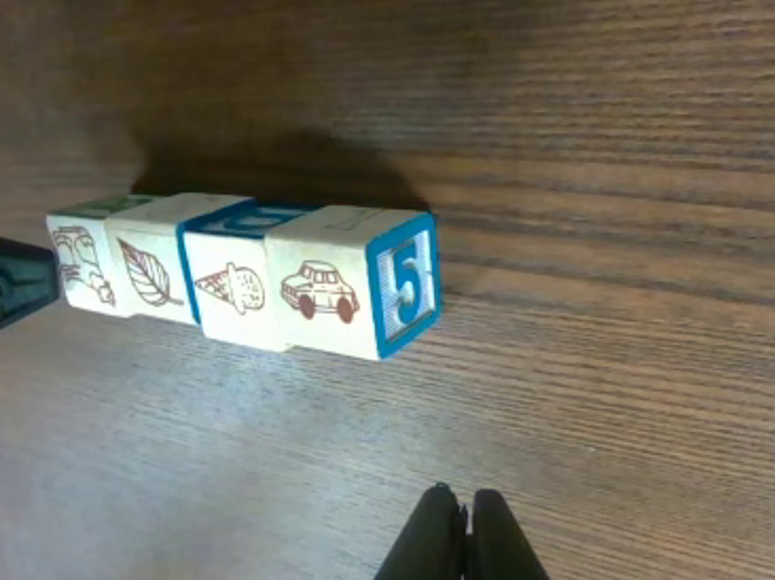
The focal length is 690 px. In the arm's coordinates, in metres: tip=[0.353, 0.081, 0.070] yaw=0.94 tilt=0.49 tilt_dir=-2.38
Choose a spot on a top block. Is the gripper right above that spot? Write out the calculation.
Top block: pixel (354, 280)
Spot straight below the gripper: (619, 317)
Offset right in the image: about -0.051 m
Offset up in the image: about 0.011 m
Image right, in the arm's axes = (cos(yaw), sin(yaw)) = (cos(0.94), sin(0.94)) = (0.590, 0.808)
Image up, in the arm's axes = (-sin(yaw), cos(yaw)) = (-0.808, 0.590)
Move = offset right * image right + offset up * image up = -0.051 * (0.590, 0.808) + 0.011 * (-0.808, 0.590) = (-0.039, -0.035) m
Target = tip + move = (0.353, 0.081) + (-0.039, -0.035) = (0.314, 0.046) m
Length of the move = sqrt((-0.039)^2 + (-0.035)^2) = 0.052 m
Lined up (within 0.02 m)? 0.052 >= 0.02, so no
